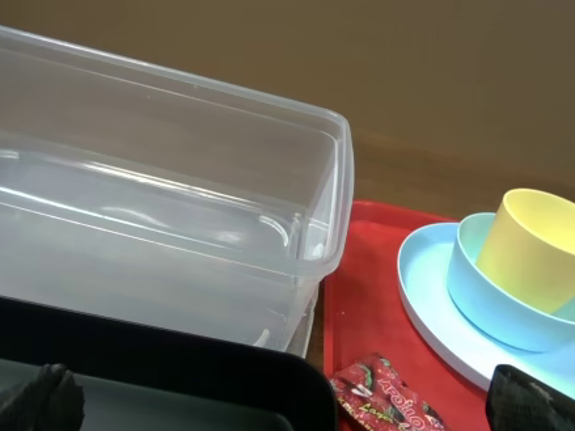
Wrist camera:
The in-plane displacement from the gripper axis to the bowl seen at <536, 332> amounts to 0.169 metres right and 0.110 metres down.
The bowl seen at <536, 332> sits 0.255 metres from the gripper's fingertips.
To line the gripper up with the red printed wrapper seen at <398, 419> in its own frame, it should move 0.065 metres right and 0.126 metres down.
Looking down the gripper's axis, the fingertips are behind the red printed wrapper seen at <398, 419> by 0.099 metres.
